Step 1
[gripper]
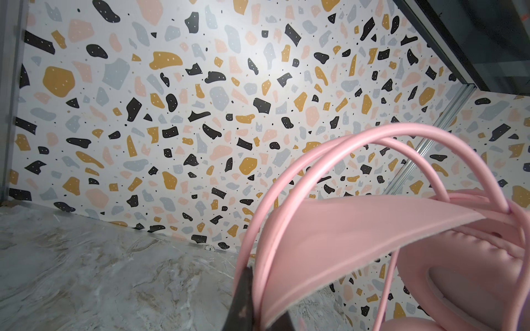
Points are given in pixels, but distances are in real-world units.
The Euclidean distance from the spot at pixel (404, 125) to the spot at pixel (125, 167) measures 649 millimetres.
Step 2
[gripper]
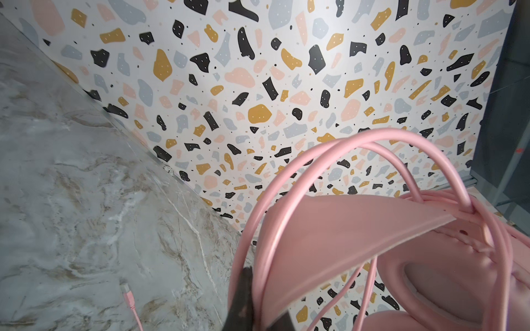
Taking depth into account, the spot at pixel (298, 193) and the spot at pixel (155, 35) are 491 millimetres apart.
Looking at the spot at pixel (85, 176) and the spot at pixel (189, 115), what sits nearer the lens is the spot at pixel (85, 176).
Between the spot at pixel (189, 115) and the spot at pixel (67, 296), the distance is 410 millimetres.
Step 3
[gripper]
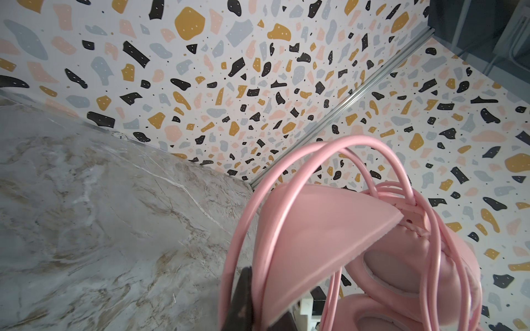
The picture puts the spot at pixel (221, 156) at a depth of 774 millimetres.
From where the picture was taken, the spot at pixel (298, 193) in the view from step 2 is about 74 millimetres away.
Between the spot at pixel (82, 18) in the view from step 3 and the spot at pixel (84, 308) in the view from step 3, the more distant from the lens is the spot at pixel (82, 18) in the view from step 3.
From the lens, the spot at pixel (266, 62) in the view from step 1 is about 524 millimetres away.
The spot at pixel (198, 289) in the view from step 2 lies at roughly 519 millimetres from the camera.
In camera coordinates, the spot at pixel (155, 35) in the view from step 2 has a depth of 395 millimetres.
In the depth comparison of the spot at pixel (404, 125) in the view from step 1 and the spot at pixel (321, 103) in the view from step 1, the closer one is the spot at pixel (404, 125) in the view from step 1.
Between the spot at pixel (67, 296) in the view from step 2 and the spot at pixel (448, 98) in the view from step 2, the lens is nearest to the spot at pixel (67, 296) in the view from step 2.
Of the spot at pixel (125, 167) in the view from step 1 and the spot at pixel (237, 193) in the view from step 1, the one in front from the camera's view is the spot at pixel (125, 167) in the view from step 1.
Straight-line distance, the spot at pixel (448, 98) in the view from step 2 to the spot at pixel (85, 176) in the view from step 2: 927 millimetres.
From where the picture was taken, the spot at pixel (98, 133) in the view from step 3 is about 462 millimetres away.
